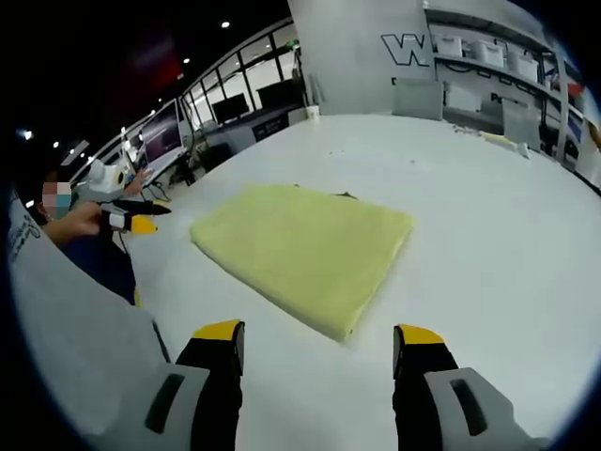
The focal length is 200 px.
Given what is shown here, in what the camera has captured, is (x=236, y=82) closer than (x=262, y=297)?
No

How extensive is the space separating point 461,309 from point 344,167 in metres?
0.387

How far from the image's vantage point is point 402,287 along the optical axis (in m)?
0.208

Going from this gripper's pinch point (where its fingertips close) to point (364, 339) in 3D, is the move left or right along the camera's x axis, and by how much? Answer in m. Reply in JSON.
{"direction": "right", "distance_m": 0.043}

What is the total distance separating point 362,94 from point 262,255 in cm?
262.4

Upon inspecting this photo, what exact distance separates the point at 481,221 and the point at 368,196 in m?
0.213

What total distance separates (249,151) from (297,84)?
6.956ft

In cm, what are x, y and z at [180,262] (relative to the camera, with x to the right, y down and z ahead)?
(-25.8, 5.6, 33.2)

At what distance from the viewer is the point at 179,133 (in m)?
0.625

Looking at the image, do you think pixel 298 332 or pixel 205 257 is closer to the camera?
pixel 298 332

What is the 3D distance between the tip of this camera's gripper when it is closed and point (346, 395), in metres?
0.097

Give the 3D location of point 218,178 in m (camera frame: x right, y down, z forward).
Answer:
(-0.322, -0.197, 0.622)

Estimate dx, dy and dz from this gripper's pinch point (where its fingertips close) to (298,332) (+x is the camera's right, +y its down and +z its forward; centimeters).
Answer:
(-2.5, 5.1, 7.1)

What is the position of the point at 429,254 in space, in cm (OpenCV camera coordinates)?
(15.8, 2.6, 22.9)

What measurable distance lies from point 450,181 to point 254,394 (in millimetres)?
482

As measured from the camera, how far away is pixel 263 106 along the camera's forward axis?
3.298 m

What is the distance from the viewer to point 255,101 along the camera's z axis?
11.666 feet

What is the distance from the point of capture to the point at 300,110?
7.558 feet

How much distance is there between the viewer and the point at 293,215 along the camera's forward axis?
34.3cm

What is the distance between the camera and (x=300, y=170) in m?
0.490

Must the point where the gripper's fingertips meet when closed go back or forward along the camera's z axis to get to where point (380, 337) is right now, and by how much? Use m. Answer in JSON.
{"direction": "forward", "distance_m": 0.045}

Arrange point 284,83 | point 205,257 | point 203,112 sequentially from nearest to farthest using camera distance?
point 205,257
point 284,83
point 203,112

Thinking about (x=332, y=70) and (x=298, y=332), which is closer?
(x=298, y=332)

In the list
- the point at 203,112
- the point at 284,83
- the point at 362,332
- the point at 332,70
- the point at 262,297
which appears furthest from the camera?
the point at 203,112

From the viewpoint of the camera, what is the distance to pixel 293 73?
2.020m

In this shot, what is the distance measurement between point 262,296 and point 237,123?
2.631 meters

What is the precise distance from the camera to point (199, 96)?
156.22 inches
